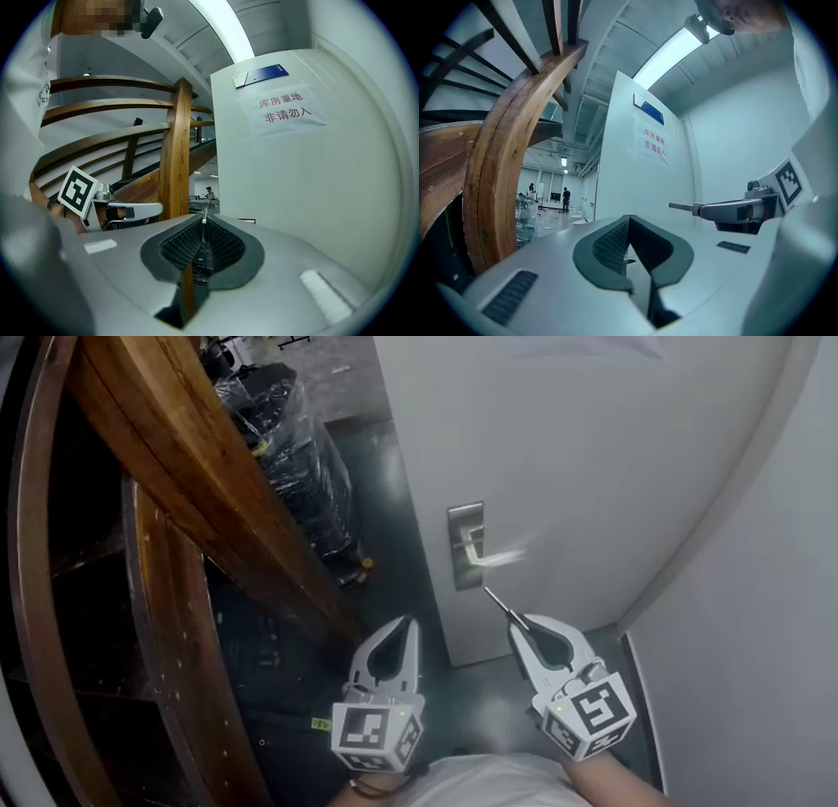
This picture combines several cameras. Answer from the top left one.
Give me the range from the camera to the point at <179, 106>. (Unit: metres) 0.703 metres
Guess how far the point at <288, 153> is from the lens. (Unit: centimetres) 28.1 centimetres
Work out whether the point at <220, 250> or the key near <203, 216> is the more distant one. The key near <203, 216>
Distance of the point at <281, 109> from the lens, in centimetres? 30.9 centimetres
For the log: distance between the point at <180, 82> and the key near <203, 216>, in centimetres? 112.7 centimetres
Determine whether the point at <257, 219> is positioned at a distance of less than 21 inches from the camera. Yep
